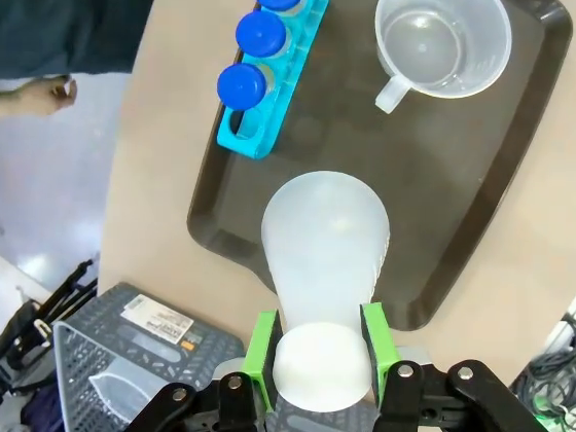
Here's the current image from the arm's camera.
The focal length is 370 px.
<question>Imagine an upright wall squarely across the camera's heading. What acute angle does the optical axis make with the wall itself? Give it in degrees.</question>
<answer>22 degrees</answer>
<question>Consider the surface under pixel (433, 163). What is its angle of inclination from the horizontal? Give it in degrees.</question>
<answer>1 degree</answer>
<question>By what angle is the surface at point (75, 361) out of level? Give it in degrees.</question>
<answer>87 degrees</answer>
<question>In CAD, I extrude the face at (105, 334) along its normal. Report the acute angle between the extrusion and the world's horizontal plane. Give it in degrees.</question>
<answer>7 degrees</answer>
